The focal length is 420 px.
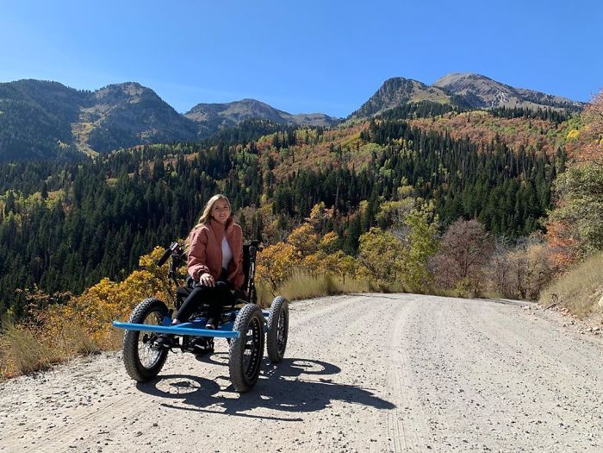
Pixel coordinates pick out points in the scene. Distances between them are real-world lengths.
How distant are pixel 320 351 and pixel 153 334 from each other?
2199mm

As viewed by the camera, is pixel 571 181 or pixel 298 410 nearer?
pixel 298 410

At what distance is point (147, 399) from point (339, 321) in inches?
181

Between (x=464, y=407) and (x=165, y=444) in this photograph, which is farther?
(x=464, y=407)

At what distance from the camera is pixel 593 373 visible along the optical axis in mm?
4652

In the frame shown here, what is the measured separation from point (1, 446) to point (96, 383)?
1219mm

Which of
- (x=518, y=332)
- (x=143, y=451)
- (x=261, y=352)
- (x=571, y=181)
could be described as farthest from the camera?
(x=571, y=181)

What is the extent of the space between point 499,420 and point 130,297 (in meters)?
22.6

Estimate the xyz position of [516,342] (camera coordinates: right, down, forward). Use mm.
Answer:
(3233, 1736, 6324)

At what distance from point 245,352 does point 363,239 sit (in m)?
31.9

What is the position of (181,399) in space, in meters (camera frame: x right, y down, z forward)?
(-0.97, 1.39, 3.39)

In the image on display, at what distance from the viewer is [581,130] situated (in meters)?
17.9

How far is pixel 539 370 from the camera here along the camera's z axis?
4.66m

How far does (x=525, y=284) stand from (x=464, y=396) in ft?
91.3

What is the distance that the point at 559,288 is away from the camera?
37.2ft

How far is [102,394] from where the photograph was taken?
3.46 m

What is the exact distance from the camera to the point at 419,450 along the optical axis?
262cm

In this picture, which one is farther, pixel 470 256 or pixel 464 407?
pixel 470 256

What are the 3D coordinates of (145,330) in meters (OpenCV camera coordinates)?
(-1.27, 0.84, 3.42)

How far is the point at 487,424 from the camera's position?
305 cm

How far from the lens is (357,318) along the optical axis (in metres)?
7.95

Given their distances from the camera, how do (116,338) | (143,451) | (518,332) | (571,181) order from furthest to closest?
(571,181) → (518,332) → (116,338) → (143,451)

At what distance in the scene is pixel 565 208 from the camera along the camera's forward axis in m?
14.8
